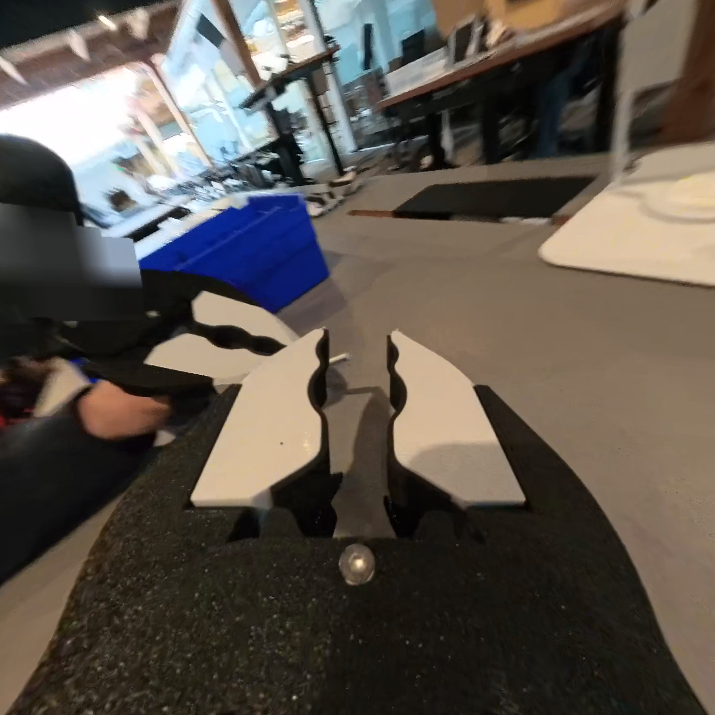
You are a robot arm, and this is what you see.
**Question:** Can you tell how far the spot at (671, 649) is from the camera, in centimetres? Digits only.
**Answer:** 10

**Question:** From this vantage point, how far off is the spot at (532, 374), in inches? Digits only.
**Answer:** 7

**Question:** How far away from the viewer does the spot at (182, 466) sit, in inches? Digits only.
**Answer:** 3

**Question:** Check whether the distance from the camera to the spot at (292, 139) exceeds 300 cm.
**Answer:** Yes.

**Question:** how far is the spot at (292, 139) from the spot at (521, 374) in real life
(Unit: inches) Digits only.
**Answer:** 184

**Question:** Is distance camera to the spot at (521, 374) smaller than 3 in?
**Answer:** No.

